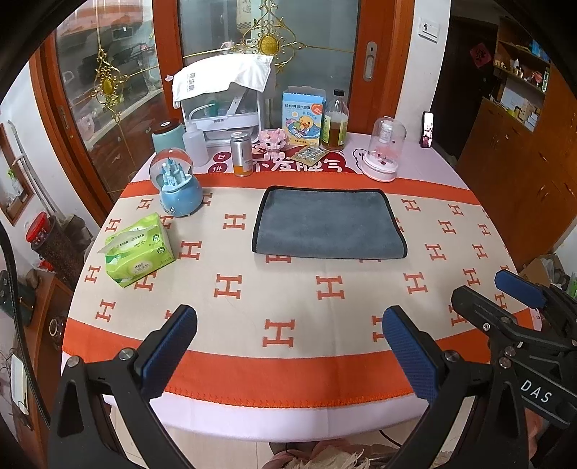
For my depth test, please say which of the spot at (249, 269) and the spot at (371, 98) is the farther object.
Options: the spot at (249, 269) | the spot at (371, 98)

the spot at (371, 98)

What distance is the spot at (416, 189) from the camera at?
Options: 55 cm | 6 cm | 13 cm | 27 cm

55 cm

What depth does the camera see the spot at (150, 318) at?
Options: 32 cm | 15 cm

32 cm

Say whether the spot at (288, 382) is located less than 50 cm from the camera that shot this.
Options: No | Yes

Yes

What's the camera depth reading for the spot at (358, 328)?
Options: 32 cm | 61 cm | 17 cm | 9 cm

32 cm

Please verify whether the lens is less than 80 cm from the spot at (290, 167).
Options: Yes | No

Yes

